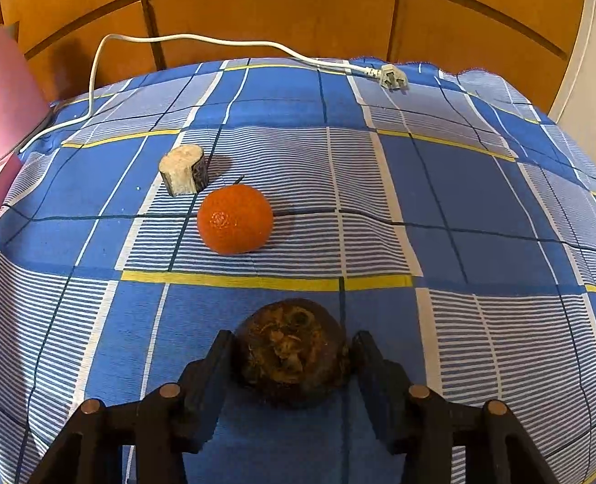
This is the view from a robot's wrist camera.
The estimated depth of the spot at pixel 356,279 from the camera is 5.4 inches.
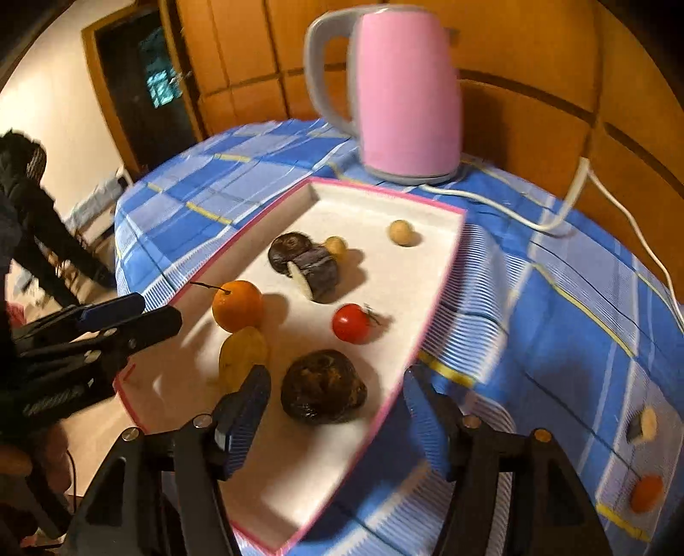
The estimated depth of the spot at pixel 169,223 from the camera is 13.5 inches.
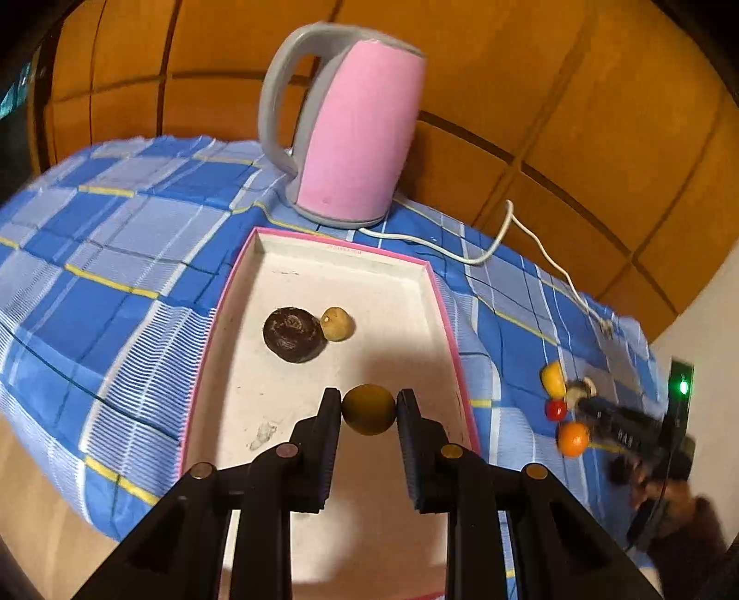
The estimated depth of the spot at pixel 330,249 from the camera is 10.7 inches.
